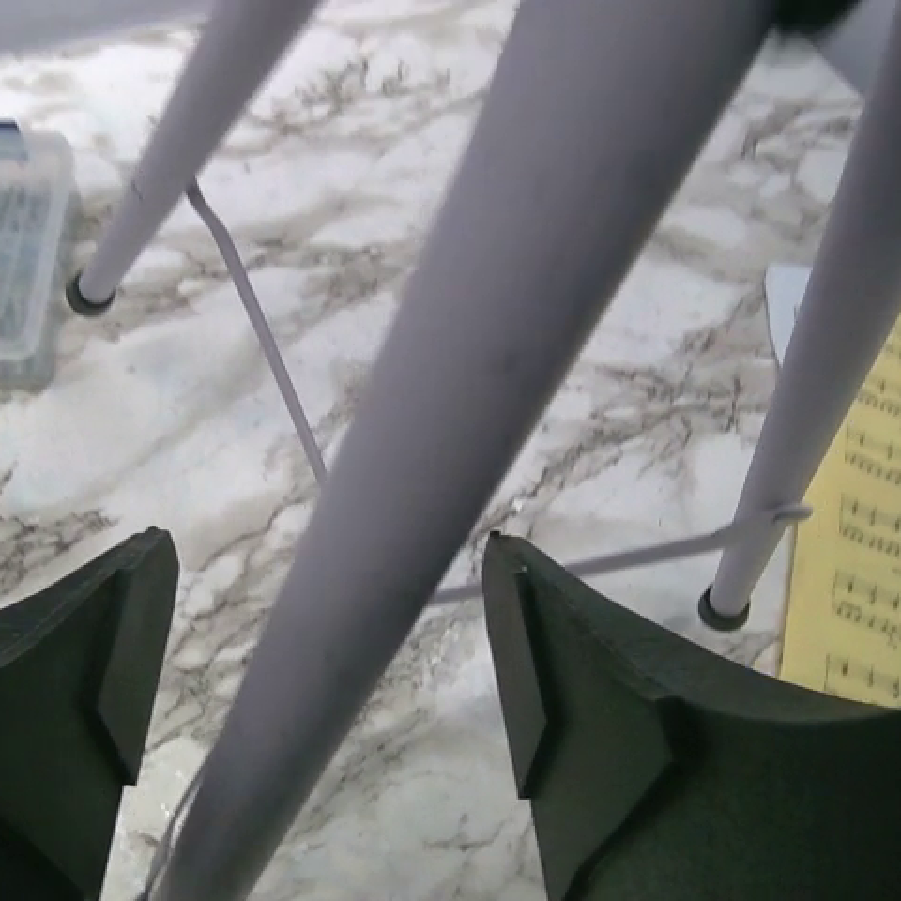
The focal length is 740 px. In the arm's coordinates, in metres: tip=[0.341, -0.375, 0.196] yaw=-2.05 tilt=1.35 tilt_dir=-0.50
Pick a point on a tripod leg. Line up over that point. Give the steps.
Tripod leg: pixel (599, 117)
Spot straight below the gripper: (311, 699)
Offset right in the picture ≈ 0.022 m
Offset up in the picture ≈ 0.008 m
Picture right, in the arm's axes = (cos(yaw), sin(yaw)) = (cos(-2.05), sin(-2.05)) = (-0.461, -0.887)
Picture up, in the arm's axes = (-sin(yaw), cos(yaw)) = (0.887, -0.461)
Move = offset right × picture right + offset up × picture up = 0.022 × (-0.461, -0.887) + 0.008 × (0.887, -0.461) = (-0.003, -0.023) m
Goal = tip + move = (0.341, -0.375) + (-0.003, -0.023) = (0.338, -0.398) m
Distance to move = √((-0.003)² + (-0.023)²) = 0.023 m
Lined up already (within 0.02 m)? 0.023 ≥ 0.02, so no
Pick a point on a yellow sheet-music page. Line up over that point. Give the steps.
Yellow sheet-music page: pixel (870, 629)
Spot straight below the gripper: (311, 699)
Offset right in the picture ≈ 0.256 m
Offset up in the picture ≈ 0.032 m
Picture right, in the arm's axes = (cos(yaw), sin(yaw)) = (cos(-2.05), sin(-2.05)) = (-0.461, -0.887)
Picture up, in the arm's axes = (-sin(yaw), cos(yaw)) = (0.887, -0.461)
Move = offset right × picture right + offset up × picture up = 0.256 × (-0.461, -0.887) + 0.032 × (0.887, -0.461) = (-0.090, -0.242) m
Goal = tip + move = (0.341, -0.375) + (-0.090, -0.242) = (0.251, -0.617) m
Distance to move = √((-0.090)² + (-0.242)²) = 0.258 m
Lined up already (within 0.02 m)? 0.258 ≥ 0.02, so no
